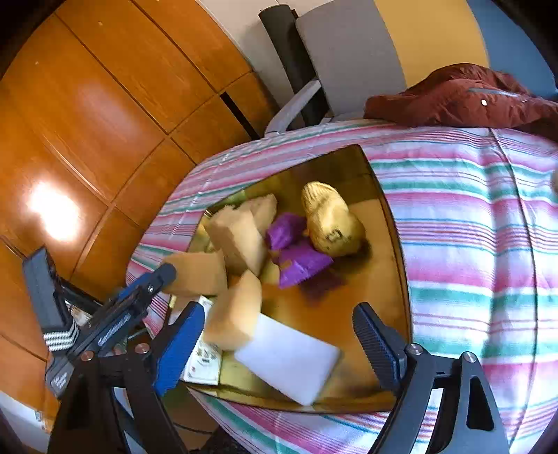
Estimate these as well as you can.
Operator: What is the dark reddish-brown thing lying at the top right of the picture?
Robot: It is a crumpled jacket or similar piece of padded fabric.
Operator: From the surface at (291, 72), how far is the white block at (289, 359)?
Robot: 114.1 centimeters.
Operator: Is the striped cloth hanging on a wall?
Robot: No
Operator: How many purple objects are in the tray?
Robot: Two
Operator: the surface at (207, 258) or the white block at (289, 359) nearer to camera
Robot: The white block at (289, 359).
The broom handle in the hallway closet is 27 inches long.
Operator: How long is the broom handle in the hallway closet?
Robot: 27 inches
